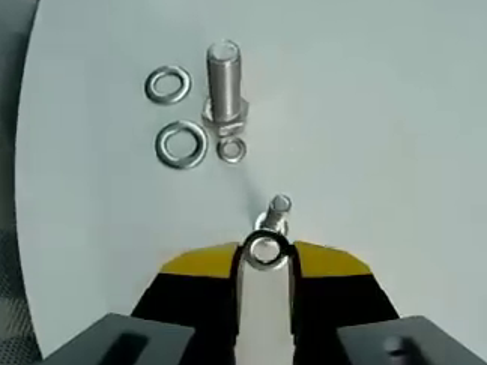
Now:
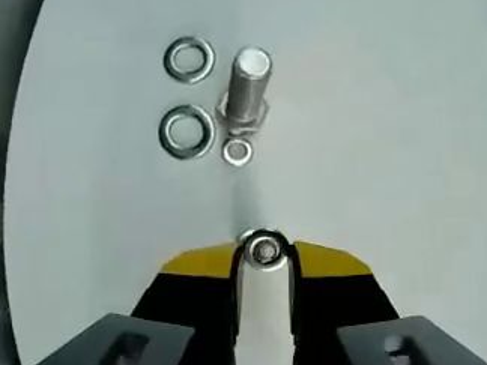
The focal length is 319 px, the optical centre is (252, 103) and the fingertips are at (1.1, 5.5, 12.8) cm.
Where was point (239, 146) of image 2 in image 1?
[232, 144]
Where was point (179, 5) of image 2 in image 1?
[148, 42]
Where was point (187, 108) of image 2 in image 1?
[176, 125]
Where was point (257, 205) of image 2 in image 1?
[259, 198]
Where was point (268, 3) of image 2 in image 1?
[225, 24]
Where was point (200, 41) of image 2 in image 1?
[174, 68]
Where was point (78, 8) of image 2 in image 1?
[57, 65]
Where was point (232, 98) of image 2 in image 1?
[214, 98]
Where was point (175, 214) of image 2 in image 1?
[185, 220]
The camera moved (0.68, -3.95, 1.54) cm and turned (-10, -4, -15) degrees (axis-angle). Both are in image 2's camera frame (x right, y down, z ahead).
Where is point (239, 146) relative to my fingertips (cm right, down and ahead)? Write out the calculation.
Match in image 1: (232, 144)
Lens distortion: small
Without the rotation = (232, 144) rotated by (10, 4, 15) degrees = (252, 85)
Disparity in y = 85 − 146 = -61 px
Pixels from centre = 85 − 103 = -18 px
Depth = (focal length × move down − pixels from centre × move ahead) ÷ disparity = (319 × (-3.95) − (-18) × 1.54) ÷ (-61) = (-1260.05 − (-27.72)) ÷ (-61) = -1232.33 ÷ (-61) = 20.2 cm
Right of the camera = (x − centre x) × depth ÷ focal length = (239 − 252) × 20.2 ÷ 319 = -0.8 cm
Down from the camera = (y − centre y) × depth ÷ focal length = (146 − 103) × 20.2 ÷ 319 = 2.7 cm
Offset = (right, down, depth) − fingertips = (-0.8, 2.7, 20.2) − (1.1, 5.5, 12.8) = (-1.9, -2.8, 7.4) cm
Between the fingers? no
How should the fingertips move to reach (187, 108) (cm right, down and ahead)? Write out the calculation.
Match in image 1: (176, 125)
Lens distortion: small
Without the rotation = (176, 125) rotated by (10, 4, 15) degrees = (203, 52)
Disparity in y = 52 − 108 = -56 px
Pixels from centre = 52 − 103 = -51 px
Depth = (focal length × move down − pixels from centre × move ahead) ÷ disparity = (319 × (-3.95) − (-51) × 1.54) ÷ (-56) = (-1260.05 − (-78.54)) ÷ (-56) = -1181.51 ÷ (-56) = 21.1 cm
Right of the camera = (x − centre x) × depth ÷ focal length = (187 − 252) × 21.1 ÷ 319 = -4.3 cm
Down from the camera = (y − centre y) × depth ÷ focal length = (108 − 103) × 21.1 ÷ 319 = 0.3 cm
Offset = (right, down, depth) − fingertips = (-4.3, 0.3, 21.1) − (1.1, 5.5, 12.8) = (-5.4, -5.2, 8.3) cm
Between the fingers? no
